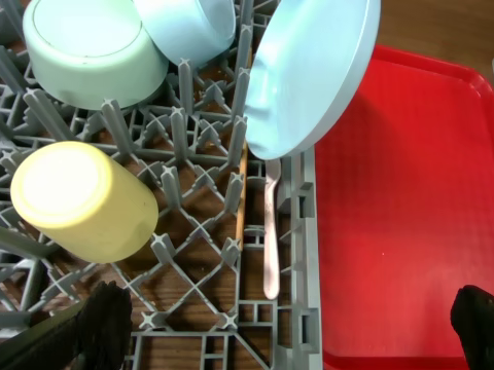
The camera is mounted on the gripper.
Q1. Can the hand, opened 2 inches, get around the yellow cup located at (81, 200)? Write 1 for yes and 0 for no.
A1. 0

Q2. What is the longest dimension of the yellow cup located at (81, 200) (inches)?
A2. 4.0

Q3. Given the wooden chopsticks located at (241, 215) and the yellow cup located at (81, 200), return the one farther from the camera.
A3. wooden chopsticks

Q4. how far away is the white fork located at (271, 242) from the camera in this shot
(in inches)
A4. 12.4

